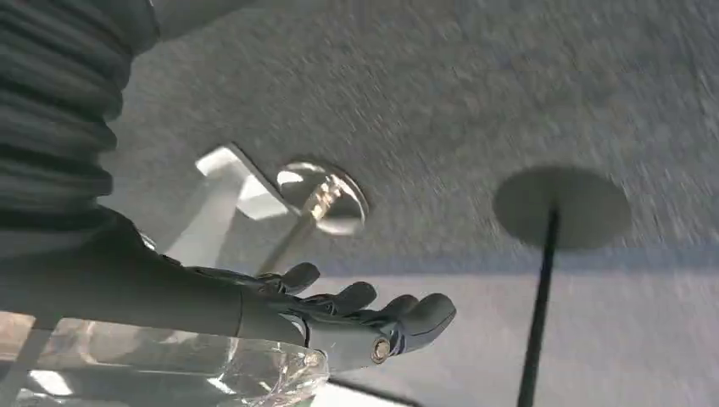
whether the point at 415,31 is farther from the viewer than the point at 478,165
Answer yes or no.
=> No
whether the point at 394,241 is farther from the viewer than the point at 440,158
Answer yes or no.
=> Yes
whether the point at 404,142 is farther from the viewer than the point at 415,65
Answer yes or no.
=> Yes
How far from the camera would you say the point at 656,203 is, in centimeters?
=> 66.5 cm
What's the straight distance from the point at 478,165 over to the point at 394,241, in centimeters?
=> 40.6 cm
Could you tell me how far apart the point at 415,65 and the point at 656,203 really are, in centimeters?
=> 51.0 cm
